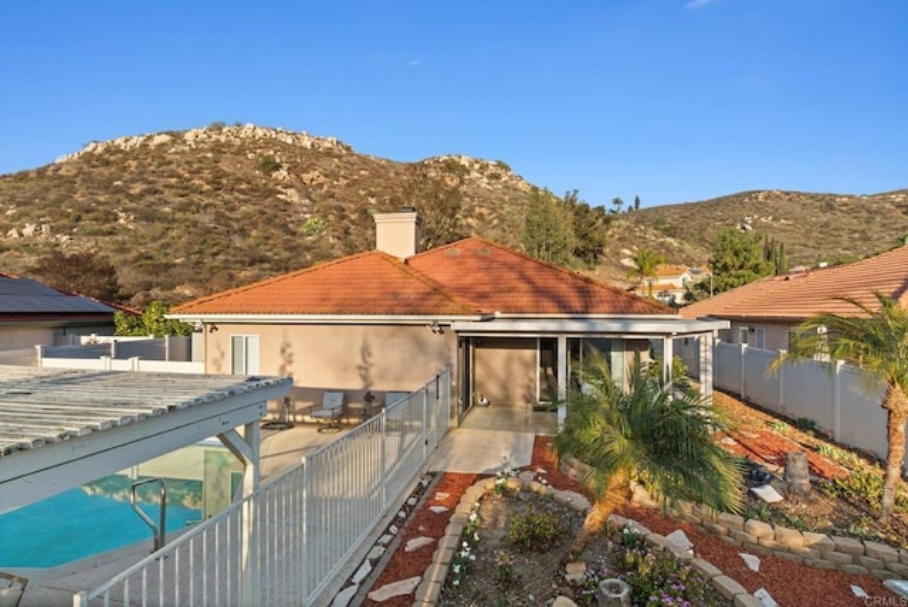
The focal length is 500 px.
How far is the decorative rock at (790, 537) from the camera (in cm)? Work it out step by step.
Edges: (774, 534), (803, 540)
Physical span ~ 38.5 cm
Apparent span = sqrt((803 - 774)**2 + (540 - 534)**2) = 30 px
Distance = focal length * physical span / apparent span = 500 * 38.5 / 30 = 641.7 cm
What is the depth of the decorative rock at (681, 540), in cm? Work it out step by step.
Edges: (667, 534), (691, 550)
Physical span ~ 37.9 cm
Apparent span = sqrt((691 - 667)**2 + (550 - 534)**2) = 29 px
Distance = focal length * physical span / apparent span = 500 * 37.9 / 29 = 653.4 cm
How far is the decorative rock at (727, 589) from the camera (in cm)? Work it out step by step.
Edges: (710, 580), (748, 594)
Physical span ~ 42.7 cm
Apparent span = sqrt((748 - 710)**2 + (594 - 580)**2) = 40 px
Distance = focal length * physical span / apparent span = 500 * 42.7 / 40 = 533.8 cm
